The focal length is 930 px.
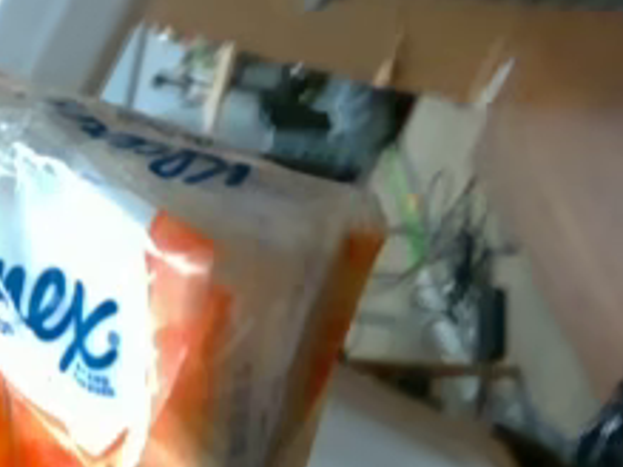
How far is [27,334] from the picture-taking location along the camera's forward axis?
0.089m

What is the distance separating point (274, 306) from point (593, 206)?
69.4 centimetres

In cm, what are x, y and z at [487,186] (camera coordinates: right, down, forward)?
(16.2, -4.4, 91.8)

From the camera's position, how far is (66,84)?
0.336 meters

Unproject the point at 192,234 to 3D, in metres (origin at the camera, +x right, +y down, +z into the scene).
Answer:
(-0.010, 0.000, 0.079)

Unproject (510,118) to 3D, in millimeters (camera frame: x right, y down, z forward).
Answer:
(180, -107, 904)

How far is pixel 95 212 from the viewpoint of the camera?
0.084 meters

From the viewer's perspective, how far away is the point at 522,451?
0.510m

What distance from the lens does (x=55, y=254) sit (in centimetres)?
8.6

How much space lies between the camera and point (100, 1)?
0.323m

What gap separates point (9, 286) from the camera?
90 mm

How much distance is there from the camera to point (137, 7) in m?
0.329

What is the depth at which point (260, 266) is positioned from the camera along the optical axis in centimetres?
8.0
